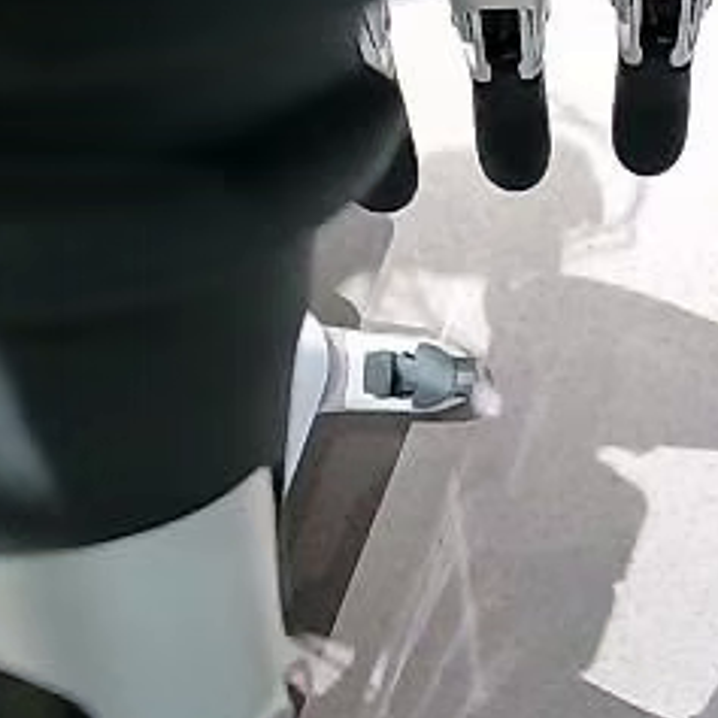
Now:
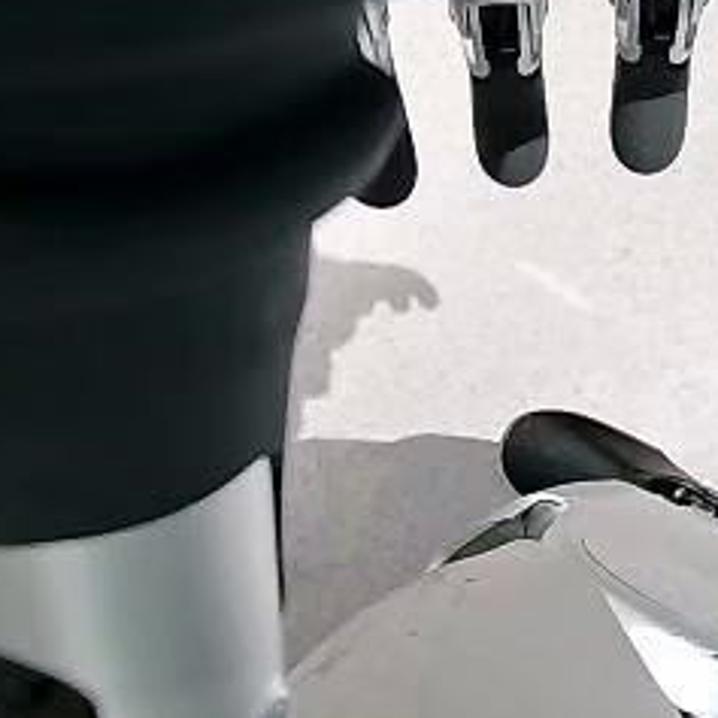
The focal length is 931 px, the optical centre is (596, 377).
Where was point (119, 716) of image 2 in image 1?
on the gripper
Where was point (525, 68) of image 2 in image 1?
on the gripper
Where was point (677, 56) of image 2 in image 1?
on the gripper
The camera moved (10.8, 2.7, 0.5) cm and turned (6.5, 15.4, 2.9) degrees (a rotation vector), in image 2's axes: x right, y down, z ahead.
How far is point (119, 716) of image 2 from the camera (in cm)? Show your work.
Match in image 1: it moves with the camera, so can't triangulate
Estimated depth ~ 6.8 cm
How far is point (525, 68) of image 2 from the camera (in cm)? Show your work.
Match in image 1: it moves with the camera, so can't triangulate
Estimated depth ~ 14.7 cm
